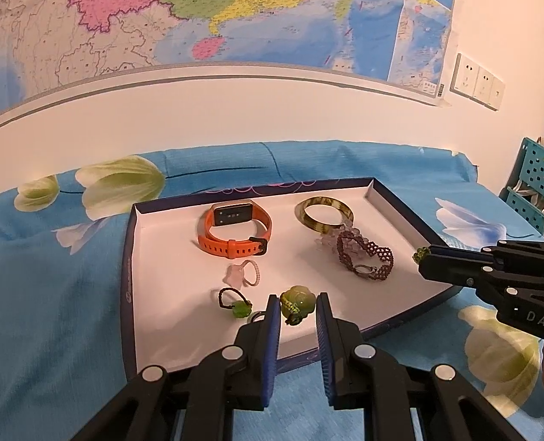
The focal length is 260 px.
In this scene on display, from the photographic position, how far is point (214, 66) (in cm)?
27.6

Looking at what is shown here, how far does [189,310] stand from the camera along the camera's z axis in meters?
0.189

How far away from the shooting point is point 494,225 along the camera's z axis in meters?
0.312

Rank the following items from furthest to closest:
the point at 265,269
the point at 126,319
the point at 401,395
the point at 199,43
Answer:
the point at 199,43 → the point at 265,269 → the point at 126,319 → the point at 401,395

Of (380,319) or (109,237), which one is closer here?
(380,319)

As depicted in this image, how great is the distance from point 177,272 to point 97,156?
8.20 inches

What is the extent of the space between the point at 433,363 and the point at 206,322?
181 millimetres

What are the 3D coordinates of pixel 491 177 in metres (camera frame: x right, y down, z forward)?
(0.708, -0.155, 0.633)

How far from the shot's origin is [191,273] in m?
0.217

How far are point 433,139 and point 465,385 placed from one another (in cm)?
54.2

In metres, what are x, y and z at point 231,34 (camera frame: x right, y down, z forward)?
(-0.054, -0.222, 0.257)

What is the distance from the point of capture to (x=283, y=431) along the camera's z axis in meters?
0.122

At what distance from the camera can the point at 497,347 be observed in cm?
15.9

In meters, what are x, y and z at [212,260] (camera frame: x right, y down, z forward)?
(-0.054, 0.036, 0.231)

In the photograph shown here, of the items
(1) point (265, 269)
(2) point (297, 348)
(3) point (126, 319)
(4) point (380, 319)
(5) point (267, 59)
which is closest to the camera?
(3) point (126, 319)

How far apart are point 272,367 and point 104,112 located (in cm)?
33.1

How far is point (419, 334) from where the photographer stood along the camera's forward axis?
0.180 meters

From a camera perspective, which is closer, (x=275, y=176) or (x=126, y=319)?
(x=126, y=319)

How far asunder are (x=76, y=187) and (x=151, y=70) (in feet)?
0.566

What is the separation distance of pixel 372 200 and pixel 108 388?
353 mm

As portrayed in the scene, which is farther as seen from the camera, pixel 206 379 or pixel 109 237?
pixel 109 237

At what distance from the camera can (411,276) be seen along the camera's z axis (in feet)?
0.766

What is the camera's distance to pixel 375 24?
0.287 metres
